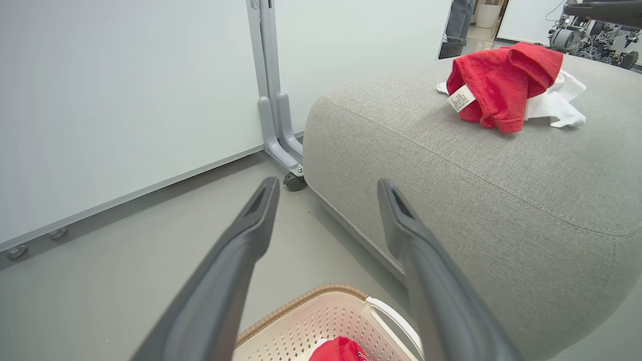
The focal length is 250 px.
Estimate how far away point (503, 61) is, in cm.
30.2
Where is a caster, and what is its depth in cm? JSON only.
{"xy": [295, 183], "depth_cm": 74.9}
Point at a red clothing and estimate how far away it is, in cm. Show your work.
Position in the image: (507, 74)
Edges: (452, 68), (538, 94)
Apparent size = √((538 − 452)² + (94 − 68)²) = 90 px
True size ≈ 10.9 cm
Distance from the camera = focal length × true size ÷ apparent size = 250 × 10.9 ÷ 90 = 30.3 cm
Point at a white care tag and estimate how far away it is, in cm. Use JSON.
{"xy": [462, 97], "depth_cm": 33.0}
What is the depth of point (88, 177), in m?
0.544
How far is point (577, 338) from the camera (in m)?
0.267
